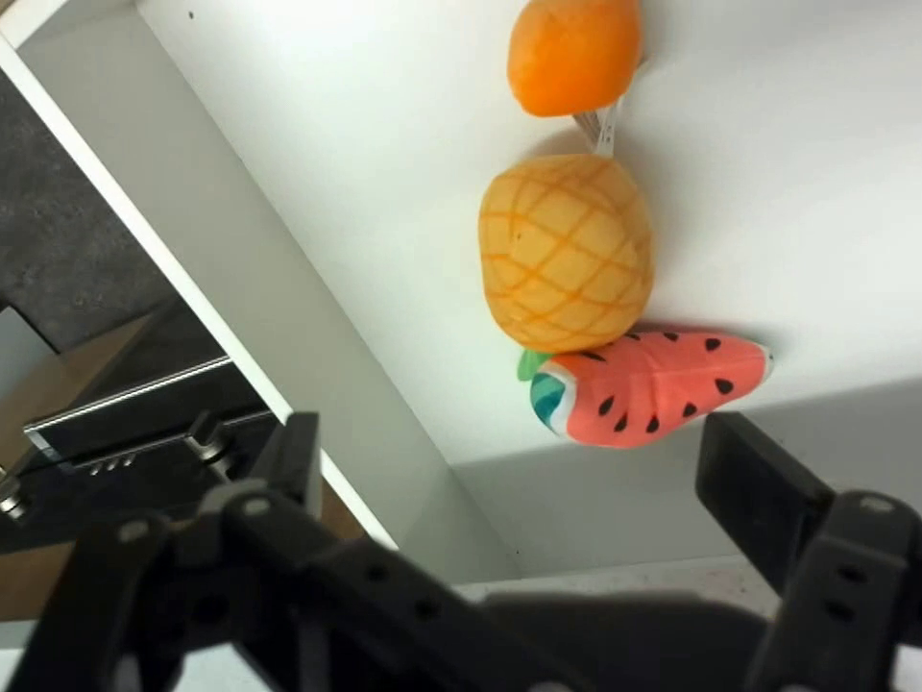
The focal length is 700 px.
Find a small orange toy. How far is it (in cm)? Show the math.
Location: (575, 53)
Edge pixels: (508, 58), (640, 58)
Apparent span = 640 - 508 = 132 px
Real span: about 5.0 cm
Depth = focal length * real span / apparent span = 700 * 5.0 / 132 = 26.5 cm
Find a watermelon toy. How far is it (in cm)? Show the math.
Location: (666, 389)
Edge pixels: (639, 330), (660, 437)
Apparent span = sqrt((660 - 639)^2 + (437 - 330)^2) = 109 px
Real span: about 5.5 cm
Depth = focal length * real span / apparent span = 700 * 5.5 / 109 = 35.3 cm
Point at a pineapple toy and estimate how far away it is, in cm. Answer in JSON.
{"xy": [564, 252], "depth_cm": 29.2}
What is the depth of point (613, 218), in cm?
29.0
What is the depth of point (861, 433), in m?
0.387
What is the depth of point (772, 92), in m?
0.304
